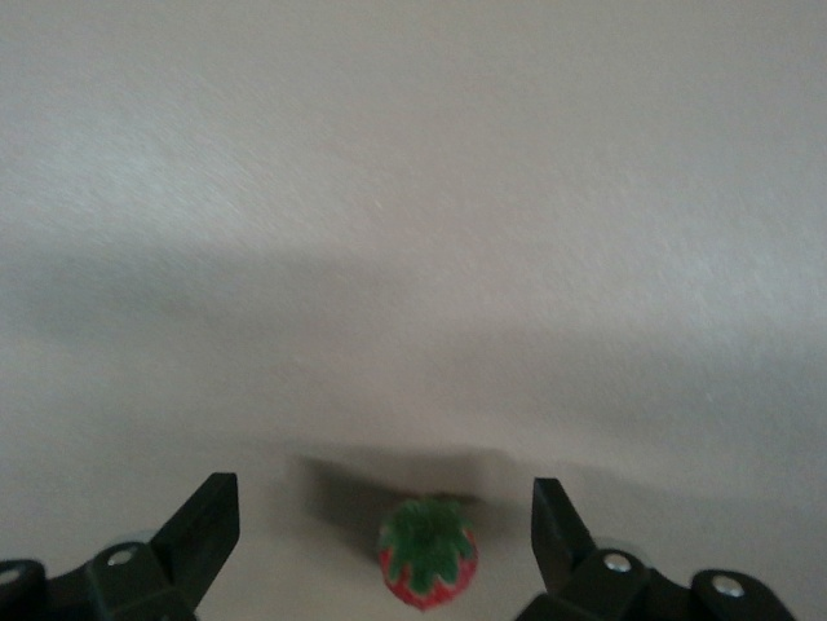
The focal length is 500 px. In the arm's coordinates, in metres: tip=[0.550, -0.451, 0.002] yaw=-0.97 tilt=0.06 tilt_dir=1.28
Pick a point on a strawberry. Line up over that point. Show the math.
Strawberry: pixel (427, 540)
Spot straight below the gripper: (386, 505)
Offset right in the picture: about 0.014 m
Offset up in the picture: about -0.005 m
Picture right, in the arm's axes = (cos(yaw), sin(yaw)) = (cos(-0.97), sin(-0.97)) = (0.565, -0.825)
Picture up, in the arm's axes = (-sin(yaw), cos(yaw)) = (0.825, 0.565)
Move = offset right * picture right + offset up * picture up = 0.014 * (0.565, -0.825) + (-0.005) * (0.825, 0.565) = (0.004, -0.014) m
Target = tip + move = (0.550, -0.451) + (0.004, -0.014) = (0.554, -0.465) m
Distance to move = sqrt(0.004^2 + (-0.014)^2) = 0.015 m
Lined up to begin with (within 0.02 m)? 0.015 < 0.02, so yes
